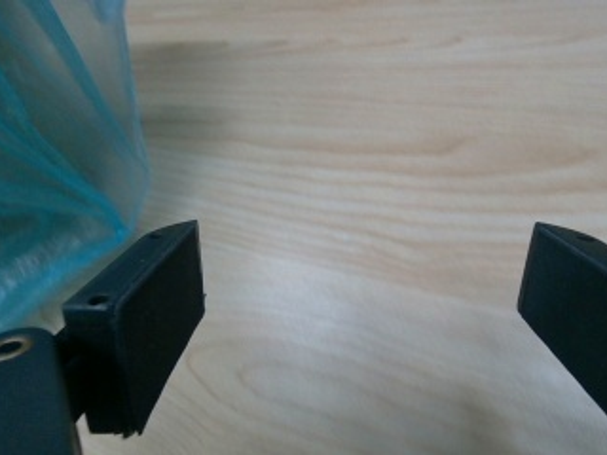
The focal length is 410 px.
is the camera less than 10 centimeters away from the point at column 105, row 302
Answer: Yes
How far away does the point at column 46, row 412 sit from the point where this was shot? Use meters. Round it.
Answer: 0.05 meters
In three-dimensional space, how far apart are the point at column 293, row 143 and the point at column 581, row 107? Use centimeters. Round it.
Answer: 14 centimeters
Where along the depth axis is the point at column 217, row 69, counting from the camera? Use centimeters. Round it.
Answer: 29 centimeters
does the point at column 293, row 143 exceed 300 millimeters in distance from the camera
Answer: No
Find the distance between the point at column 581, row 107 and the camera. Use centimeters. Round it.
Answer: 18 centimeters
